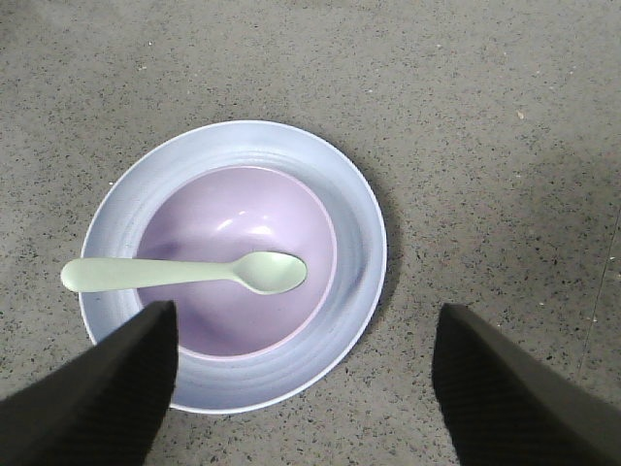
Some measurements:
How far should the end effector advance along its axis to be level with the spoon?

20.2 cm

Is the pointing axis of your fingers within 4 cm of the spoon?

no

